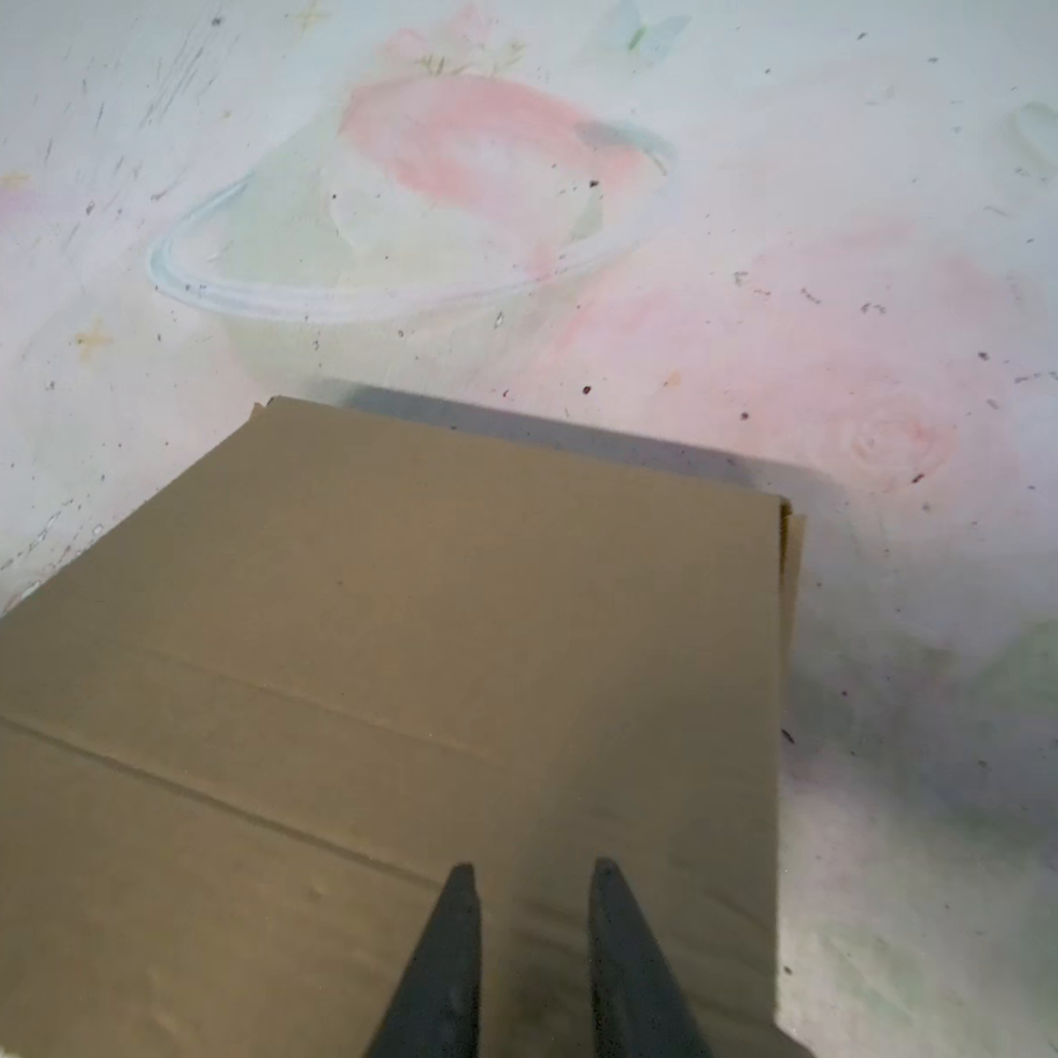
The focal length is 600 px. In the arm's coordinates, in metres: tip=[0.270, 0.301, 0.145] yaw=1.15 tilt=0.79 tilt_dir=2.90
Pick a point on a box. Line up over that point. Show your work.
Box: pixel (409, 648)
Spot straight below the gripper: (541, 870)
Error right in the image: about -0.035 m
Error up in the image: about 0.044 m
Image right, in the arm's axes = (cos(yaw), sin(yaw)) = (cos(1.15), sin(1.15)) = (0.408, 0.913)
Image up, in the arm's axes = (-sin(yaw), cos(yaw)) = (-0.913, 0.408)
Move = error right * image right + error up * image up = -0.035 * (0.408, 0.913) + 0.044 * (-0.913, 0.408) = (-0.054, -0.014) m
Goal = tip + move = (0.270, 0.301) + (-0.054, -0.014) = (0.216, 0.287) m
Length of the move = sqrt((-0.054)^2 + (-0.014)^2) = 0.056 m
Lined up before the move (within 0.02 m)? 0.056 >= 0.02, so no
